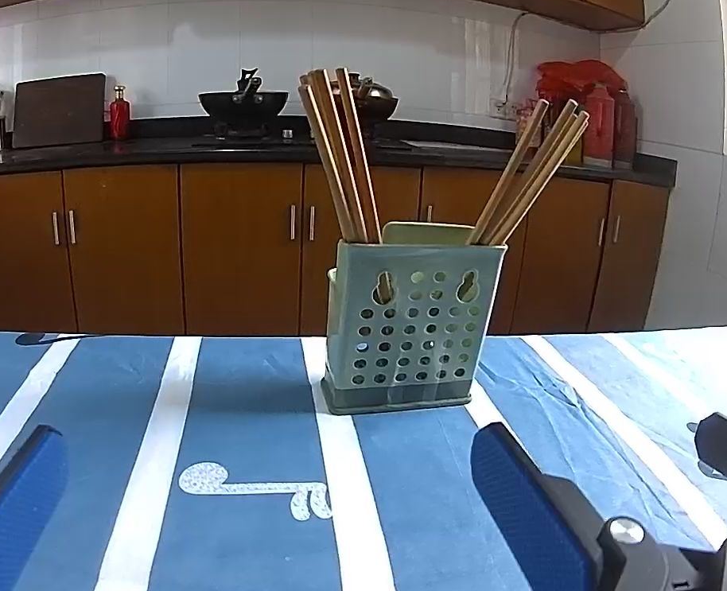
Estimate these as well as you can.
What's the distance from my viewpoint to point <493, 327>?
1.762 m
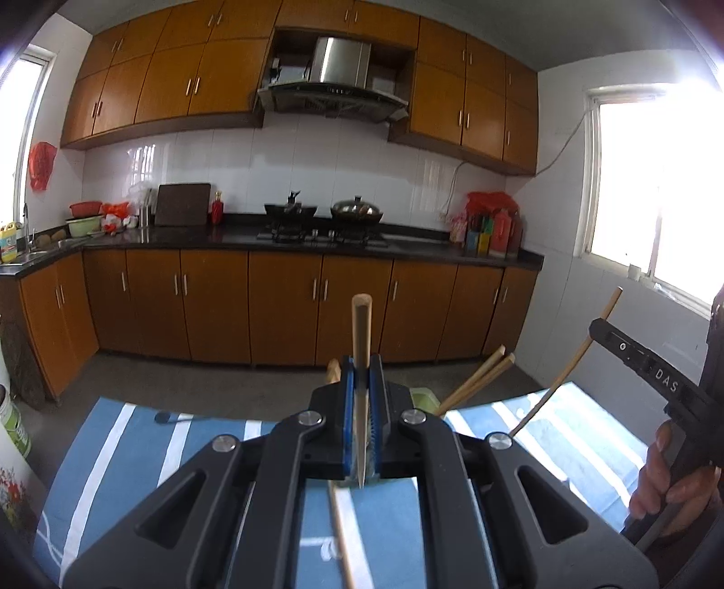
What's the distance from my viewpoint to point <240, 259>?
1.274 m
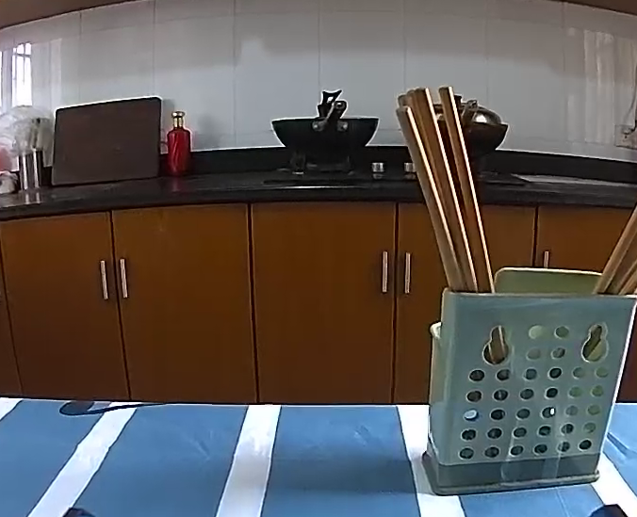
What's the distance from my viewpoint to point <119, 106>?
1.941 m
